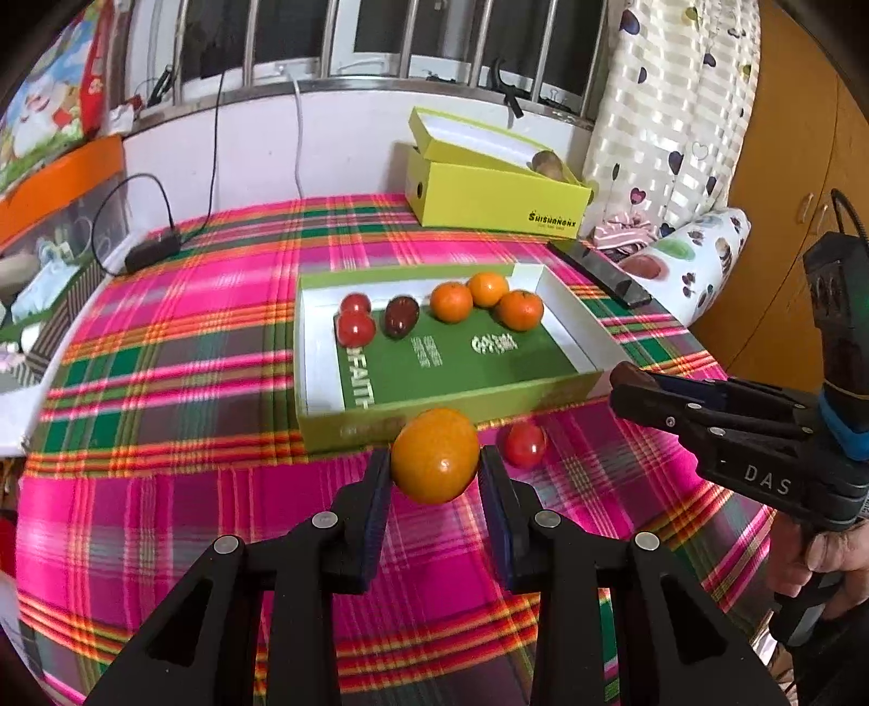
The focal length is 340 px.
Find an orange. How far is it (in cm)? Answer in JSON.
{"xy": [435, 452], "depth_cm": 10.7}
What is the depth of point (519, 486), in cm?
9.4
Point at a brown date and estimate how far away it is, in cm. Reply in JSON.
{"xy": [402, 312], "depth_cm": 26.1}
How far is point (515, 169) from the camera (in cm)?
39.9
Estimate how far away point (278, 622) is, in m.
0.044
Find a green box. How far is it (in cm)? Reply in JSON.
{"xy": [330, 422], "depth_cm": 17.3}
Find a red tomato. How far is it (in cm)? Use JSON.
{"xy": [526, 440], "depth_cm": 19.3}
